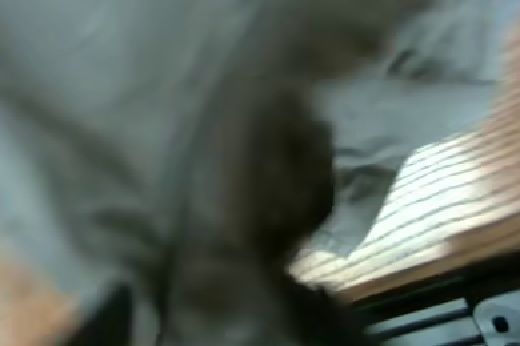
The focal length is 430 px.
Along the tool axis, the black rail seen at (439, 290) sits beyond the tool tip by 3.7 inches.
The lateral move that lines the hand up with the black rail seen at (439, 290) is 4.2 inches to the right.
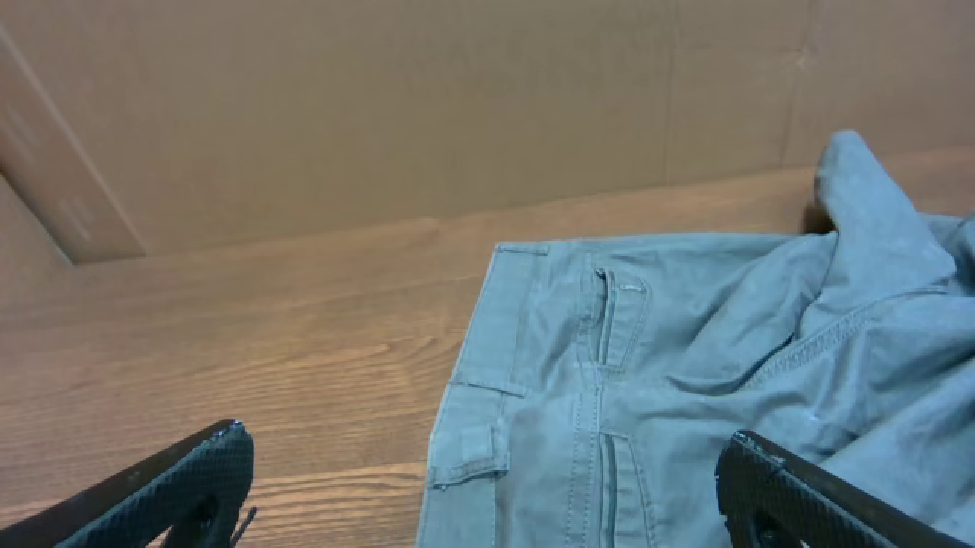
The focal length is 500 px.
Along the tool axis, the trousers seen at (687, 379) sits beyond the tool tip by 6.7 inches.
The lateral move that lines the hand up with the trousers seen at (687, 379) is 4.8 inches to the right.
